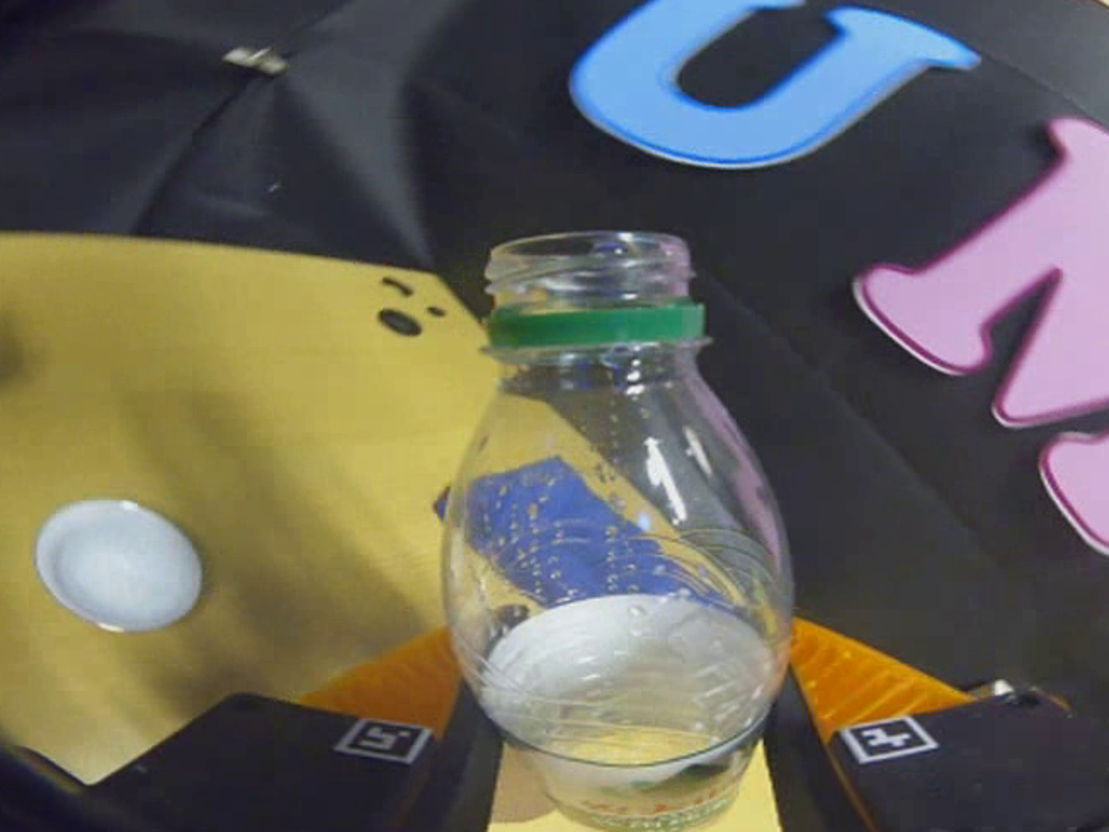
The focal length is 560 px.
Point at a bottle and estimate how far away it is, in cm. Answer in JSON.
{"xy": [616, 564], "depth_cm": 8.5}
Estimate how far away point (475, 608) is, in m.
0.092
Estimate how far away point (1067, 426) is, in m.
0.340
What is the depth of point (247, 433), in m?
0.329
